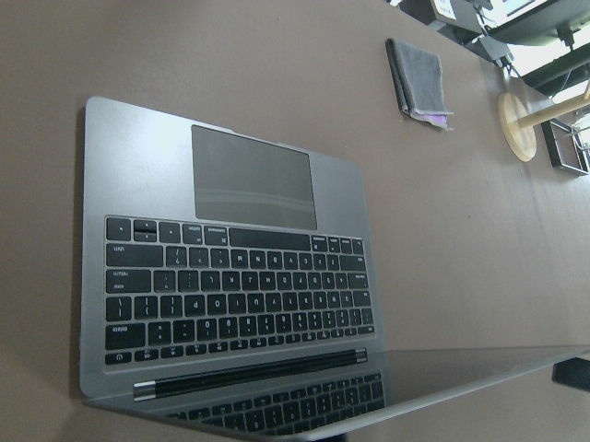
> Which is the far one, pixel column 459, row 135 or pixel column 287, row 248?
pixel column 459, row 135
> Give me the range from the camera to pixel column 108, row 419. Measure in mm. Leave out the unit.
282
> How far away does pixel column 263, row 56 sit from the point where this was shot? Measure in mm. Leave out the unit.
464
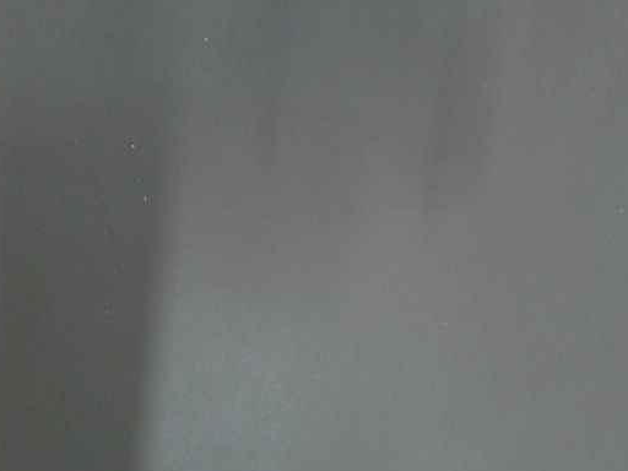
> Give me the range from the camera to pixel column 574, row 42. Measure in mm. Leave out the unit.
349
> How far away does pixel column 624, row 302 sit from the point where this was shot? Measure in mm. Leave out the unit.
363
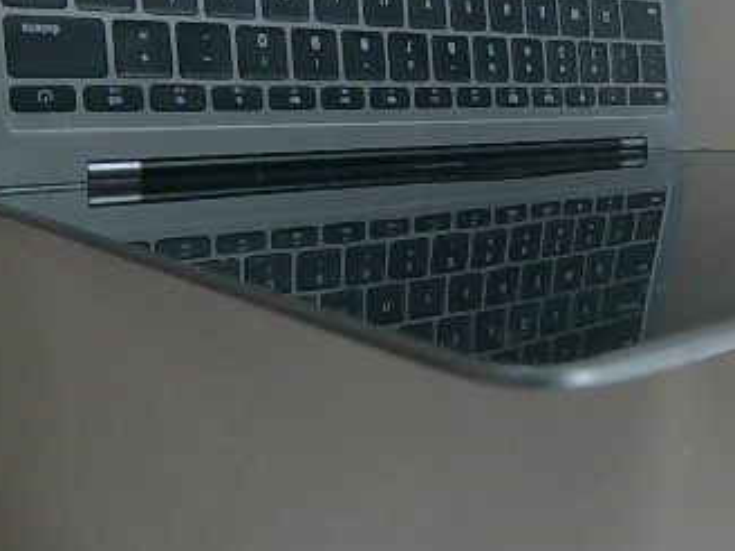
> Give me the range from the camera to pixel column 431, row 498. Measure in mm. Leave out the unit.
374
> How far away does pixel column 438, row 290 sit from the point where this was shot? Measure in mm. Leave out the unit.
152
